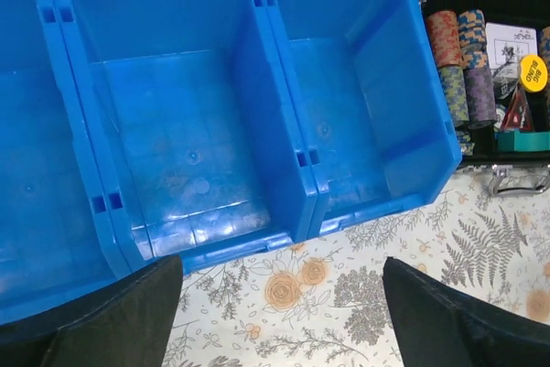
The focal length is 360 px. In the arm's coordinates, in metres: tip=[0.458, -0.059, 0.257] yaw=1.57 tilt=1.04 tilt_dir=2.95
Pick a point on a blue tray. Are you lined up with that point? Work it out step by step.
Blue tray: at (56, 260)
Spot straight below the gripper: (218, 269)
Error right in the image ≈ -0.149 m
Error up in the image ≈ 0.008 m
Image right, in the arm's axes = (cos(yaw), sin(yaw)) = (cos(1.57), sin(1.57)) = (0.001, 1.000)
Image up, in the arm's axes = (-sin(yaw), cos(yaw)) = (-1.000, 0.001)
Move = error right · image right + error up · image up = -0.149 · (0.001, 1.000) + 0.008 · (-1.000, 0.001) = (-0.008, -0.149) m
Target = tip + move = (0.458, -0.059) + (-0.008, -0.149) = (0.450, -0.208) m
Length of the move = √((-0.008)² + (-0.149)²) = 0.149 m
Lined up (within 0.02 m)? 0.149 ≥ 0.02, so no
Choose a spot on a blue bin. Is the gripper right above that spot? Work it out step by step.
Blue bin: at (359, 66)
Spot straight below the gripper: (218, 269)
Error right in the image ≈ 0.157 m
Error up in the image ≈ 0.241 m
Image right, in the arm's axes = (cos(yaw), sin(yaw)) = (cos(1.57), sin(1.57)) = (0.001, 1.000)
Image up, in the arm's axes = (-sin(yaw), cos(yaw)) = (-1.000, 0.001)
Move = error right · image right + error up · image up = 0.157 · (0.001, 1.000) + 0.241 · (-1.000, 0.001) = (-0.241, 0.157) m
Target = tip + move = (0.458, -0.059) + (-0.241, 0.157) = (0.217, 0.098) m
Length of the move = √((-0.241)² + 0.157²) = 0.288 m
Lined up (within 0.02 m)? 0.288 ≥ 0.02, so no
